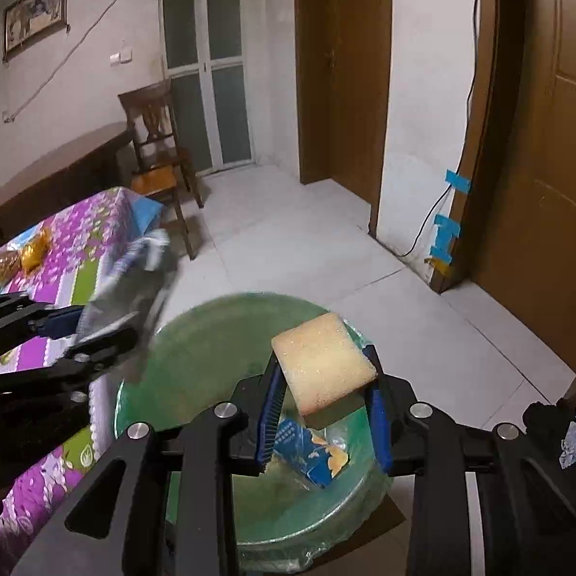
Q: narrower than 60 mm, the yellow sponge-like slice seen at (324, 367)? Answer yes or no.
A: Yes.
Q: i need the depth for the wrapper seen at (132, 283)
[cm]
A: Approx. 14.9 cm.
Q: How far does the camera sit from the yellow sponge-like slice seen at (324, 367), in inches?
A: Approx. 3.7 in.
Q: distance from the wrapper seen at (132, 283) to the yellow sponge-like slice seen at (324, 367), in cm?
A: Approx. 12.9 cm.
